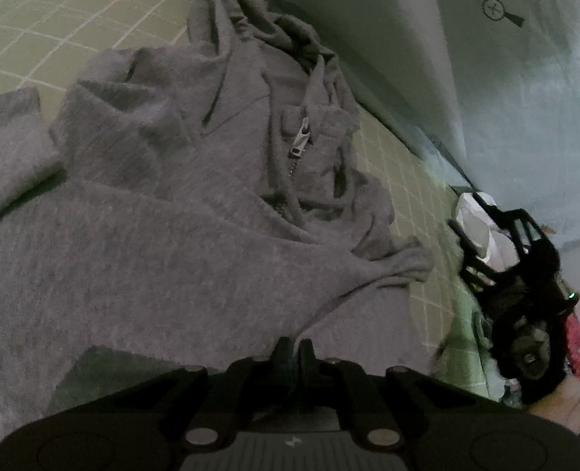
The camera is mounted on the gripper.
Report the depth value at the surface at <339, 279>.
About 18.1 centimetres.
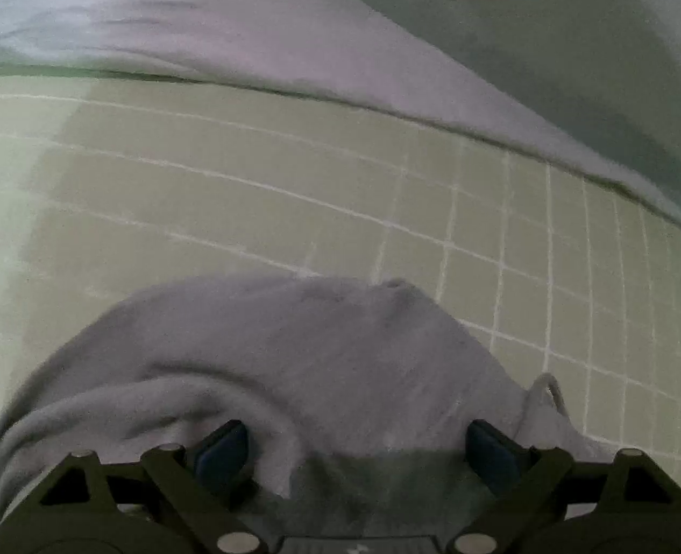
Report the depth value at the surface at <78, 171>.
About 22.2 centimetres.
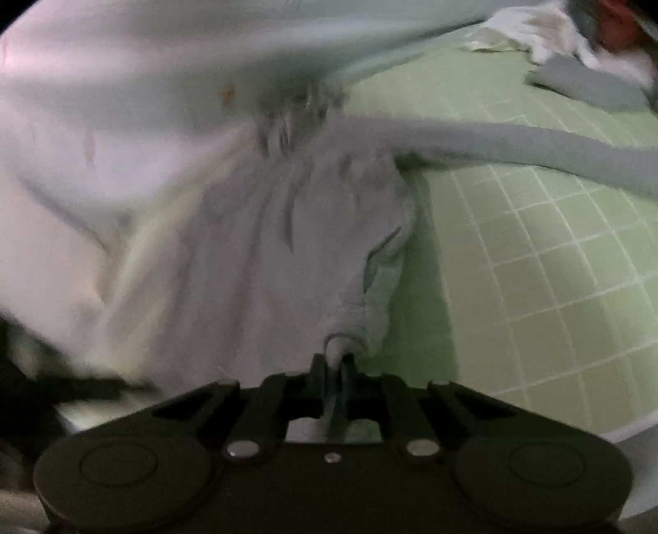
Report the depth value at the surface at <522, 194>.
About 21.5 centimetres.
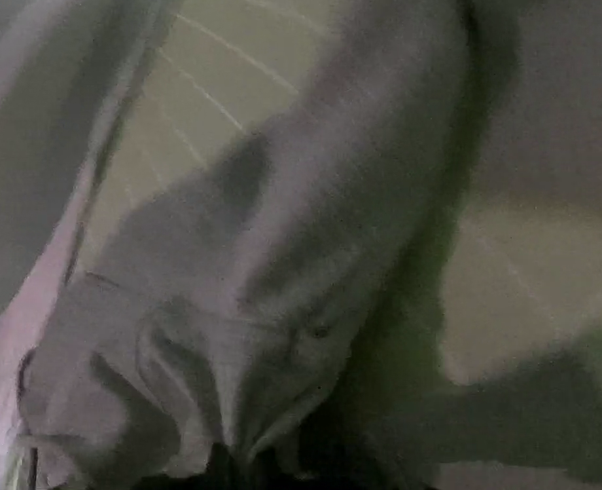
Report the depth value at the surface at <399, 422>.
About 15.8 centimetres.
